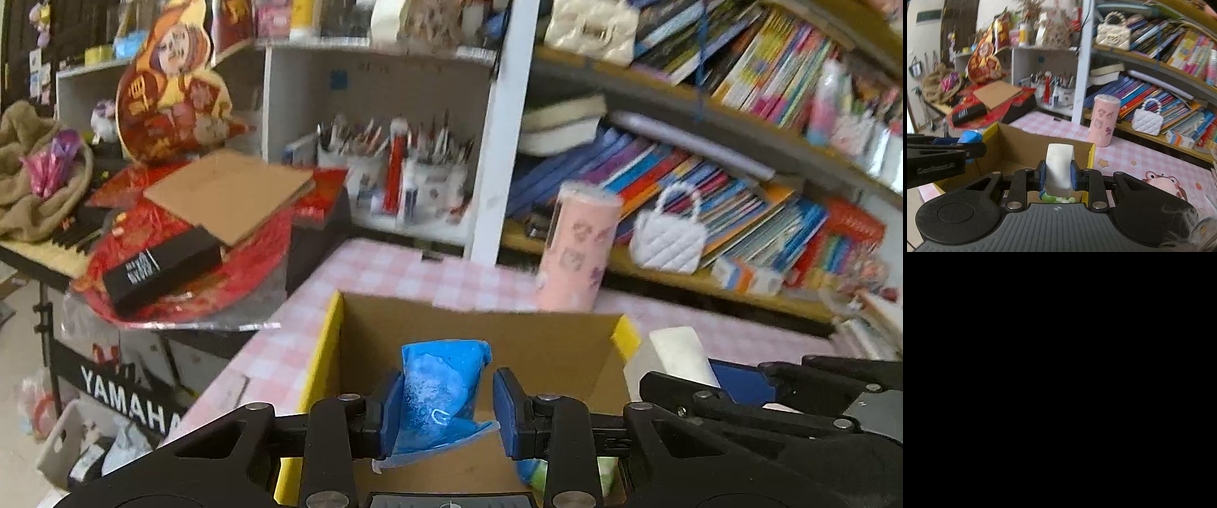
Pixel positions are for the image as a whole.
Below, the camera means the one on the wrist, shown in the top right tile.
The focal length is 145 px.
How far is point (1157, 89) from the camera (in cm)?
48.1
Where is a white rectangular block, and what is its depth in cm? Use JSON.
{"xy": [1059, 167], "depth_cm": 13.2}
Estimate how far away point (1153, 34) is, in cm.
36.8
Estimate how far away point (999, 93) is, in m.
0.66
